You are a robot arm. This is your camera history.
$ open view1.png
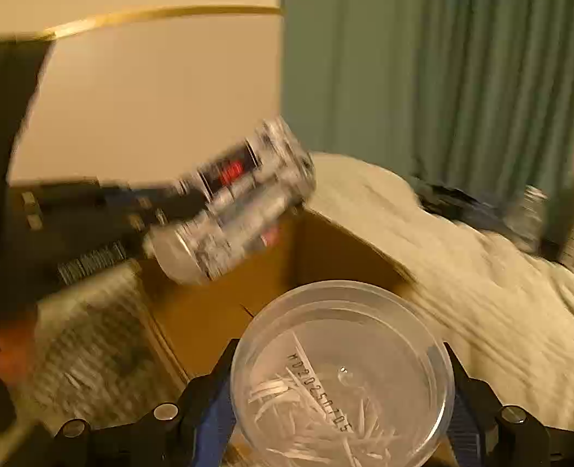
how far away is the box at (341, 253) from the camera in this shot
Estimated at 0.431 m.

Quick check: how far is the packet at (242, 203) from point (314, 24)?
1.019 m

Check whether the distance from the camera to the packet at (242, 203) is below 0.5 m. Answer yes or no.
yes

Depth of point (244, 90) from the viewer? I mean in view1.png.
0.853 m or so.

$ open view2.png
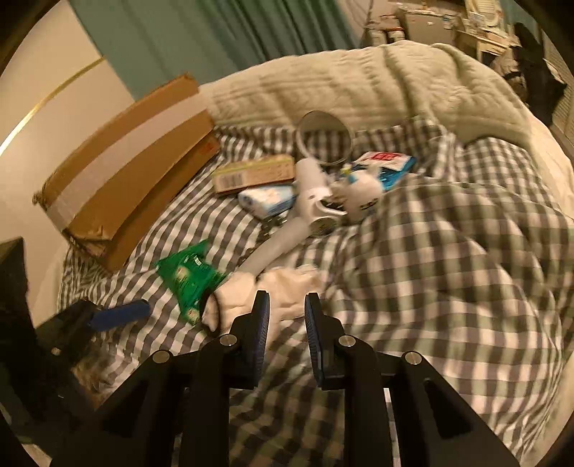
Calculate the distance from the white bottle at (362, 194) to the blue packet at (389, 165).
It's about 0.070 m.

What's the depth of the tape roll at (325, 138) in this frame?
Its depth is about 0.287 m.

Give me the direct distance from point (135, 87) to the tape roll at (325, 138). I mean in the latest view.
roughly 1.007 m

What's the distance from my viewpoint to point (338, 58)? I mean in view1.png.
Roughly 1.127 m from the viewpoint.

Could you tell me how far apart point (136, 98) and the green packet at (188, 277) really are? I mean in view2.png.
Just about 1.025 m.

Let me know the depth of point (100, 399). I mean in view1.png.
Maybe 0.357 m.

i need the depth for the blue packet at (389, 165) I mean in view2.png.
I'd say 0.218 m.

